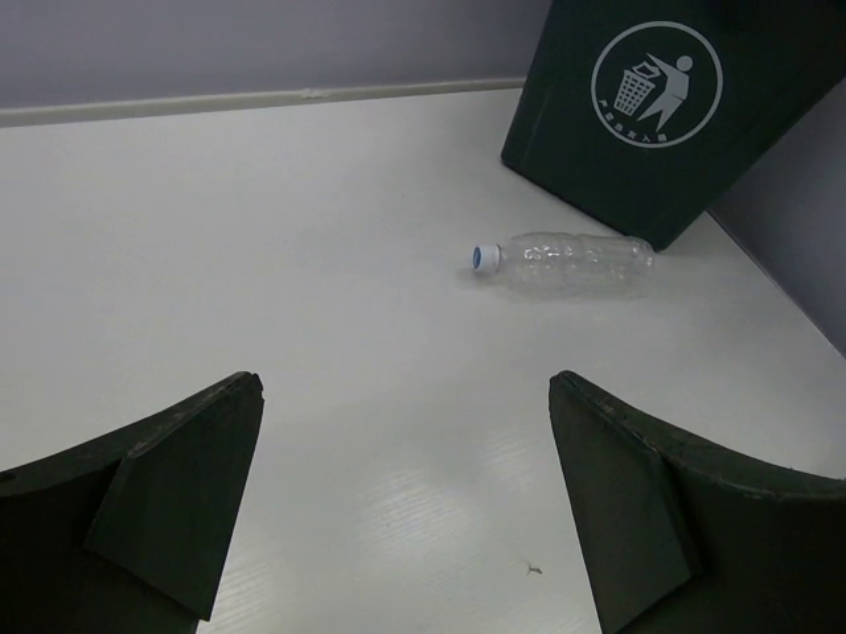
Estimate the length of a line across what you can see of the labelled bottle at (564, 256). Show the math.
Real span ≈ 7.3 cm
Opposite edges: (564, 234), (564, 296)
Span in the image = 296 − 234 = 62 px
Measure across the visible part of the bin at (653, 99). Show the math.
Real span ≈ 29.5 cm
Opposite edges: (512, 124), (791, 124)
Span in the image = 791 − 512 = 279 px
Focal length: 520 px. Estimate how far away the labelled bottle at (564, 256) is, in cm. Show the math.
Distance = focal length × real span ÷ span in the image = 520 × 7.3 ÷ 62 = 61.2 cm
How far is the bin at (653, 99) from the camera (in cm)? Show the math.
Distance = focal length × real span ÷ span in the image = 520 × 29.5 ÷ 279 = 55.0 cm
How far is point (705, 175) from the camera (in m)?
0.56
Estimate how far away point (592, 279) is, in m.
0.60
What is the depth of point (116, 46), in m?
0.58
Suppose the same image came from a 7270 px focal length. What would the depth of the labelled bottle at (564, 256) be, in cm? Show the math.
Distance = focal length × real span ÷ span in the image = 7270 × 7.3 ÷ 62 = 856.0 cm
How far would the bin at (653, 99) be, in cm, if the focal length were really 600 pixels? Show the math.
Distance = focal length × real span ÷ span in the image = 600 × 29.5 ÷ 279 = 63.4 cm
